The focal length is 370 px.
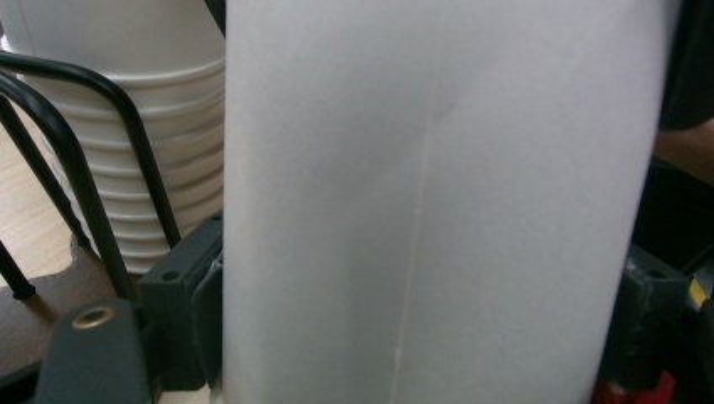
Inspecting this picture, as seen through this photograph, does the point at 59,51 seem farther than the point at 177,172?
No

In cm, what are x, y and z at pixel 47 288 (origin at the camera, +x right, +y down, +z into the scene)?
(-16.0, 4.5, 18.7)

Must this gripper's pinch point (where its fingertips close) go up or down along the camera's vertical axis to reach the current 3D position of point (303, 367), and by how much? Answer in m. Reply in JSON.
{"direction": "down", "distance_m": 0.019}

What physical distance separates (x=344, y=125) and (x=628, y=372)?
66 millimetres

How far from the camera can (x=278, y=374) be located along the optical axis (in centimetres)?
6.0

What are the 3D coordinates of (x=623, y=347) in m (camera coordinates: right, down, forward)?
(0.047, 0.026, 0.064)

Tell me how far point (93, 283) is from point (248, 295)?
18.4 centimetres

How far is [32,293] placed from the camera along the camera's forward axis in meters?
0.184

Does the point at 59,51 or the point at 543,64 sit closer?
the point at 543,64

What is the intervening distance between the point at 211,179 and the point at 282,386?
14.8 centimetres

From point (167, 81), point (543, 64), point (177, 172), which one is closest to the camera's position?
point (543, 64)

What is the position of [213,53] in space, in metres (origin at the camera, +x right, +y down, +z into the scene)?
(-0.062, -0.064, 0.157)

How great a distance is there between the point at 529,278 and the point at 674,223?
41.9cm

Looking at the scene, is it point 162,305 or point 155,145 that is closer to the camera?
point 162,305

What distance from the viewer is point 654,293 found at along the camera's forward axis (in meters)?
0.060

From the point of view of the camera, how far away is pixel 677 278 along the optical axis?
0.199ft

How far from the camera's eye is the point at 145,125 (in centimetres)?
14.9

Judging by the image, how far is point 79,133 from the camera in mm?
149

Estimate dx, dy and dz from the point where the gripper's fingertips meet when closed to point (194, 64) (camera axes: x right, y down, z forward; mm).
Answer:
(-77, -64, 37)

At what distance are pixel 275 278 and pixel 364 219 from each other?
0.056 feet

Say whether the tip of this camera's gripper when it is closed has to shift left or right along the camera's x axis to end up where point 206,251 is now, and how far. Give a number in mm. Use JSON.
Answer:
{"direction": "left", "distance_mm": 40}

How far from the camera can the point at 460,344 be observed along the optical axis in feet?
0.183

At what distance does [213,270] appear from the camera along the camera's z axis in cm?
7.1

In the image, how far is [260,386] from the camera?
0.204ft

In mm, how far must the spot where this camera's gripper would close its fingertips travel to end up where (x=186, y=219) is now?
125

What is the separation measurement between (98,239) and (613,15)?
0.535 ft

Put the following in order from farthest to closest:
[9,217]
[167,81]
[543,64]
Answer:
[9,217], [167,81], [543,64]
